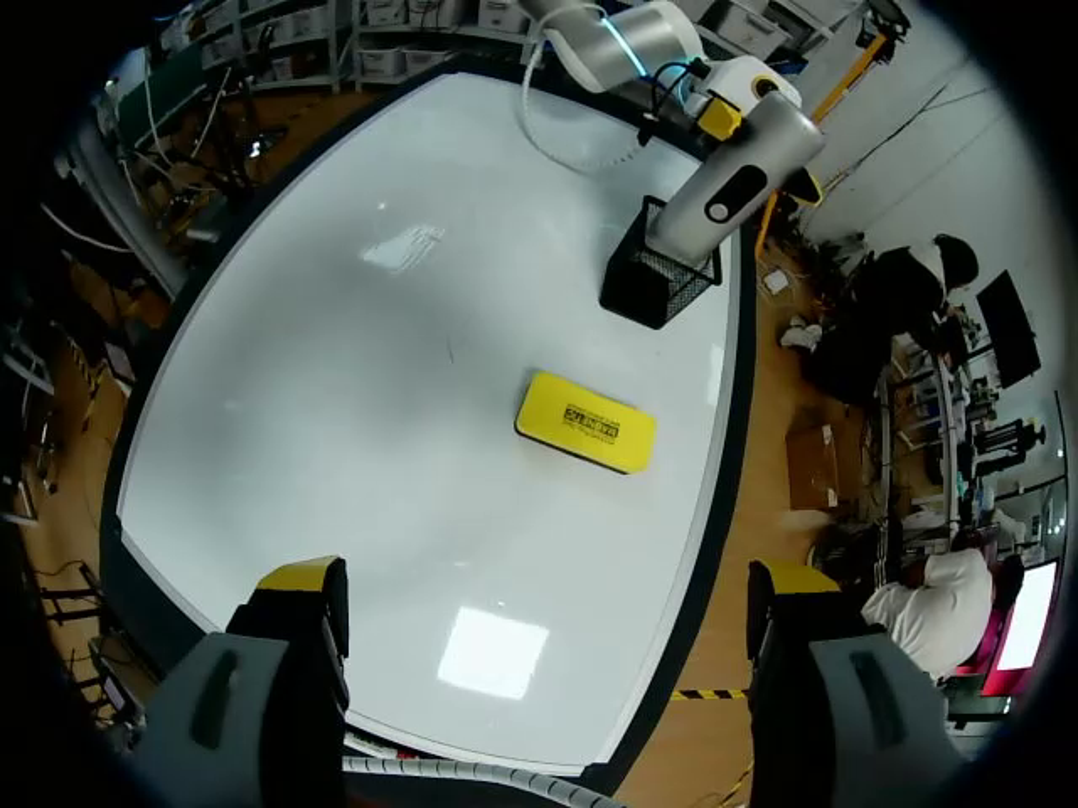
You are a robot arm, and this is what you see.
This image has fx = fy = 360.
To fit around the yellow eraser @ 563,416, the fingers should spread 5.0 centimeters.
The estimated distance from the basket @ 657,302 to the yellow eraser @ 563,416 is 16.2 centimeters.
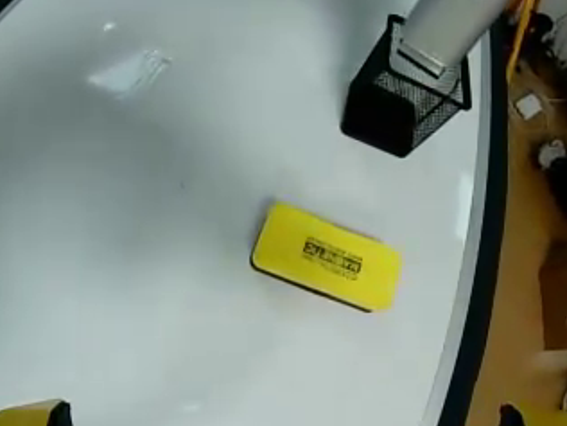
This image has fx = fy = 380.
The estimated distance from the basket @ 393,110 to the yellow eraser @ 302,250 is 17.8 centimeters.
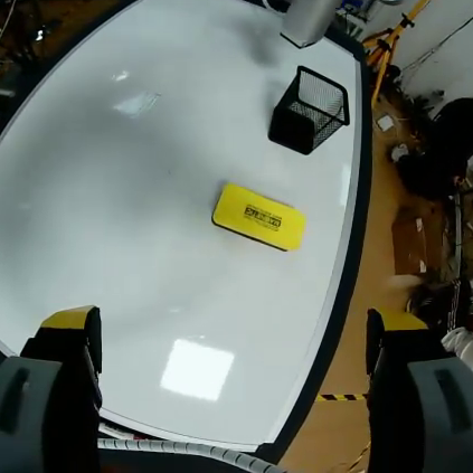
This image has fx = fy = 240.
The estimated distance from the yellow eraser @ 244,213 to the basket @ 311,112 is 14.9 centimeters.
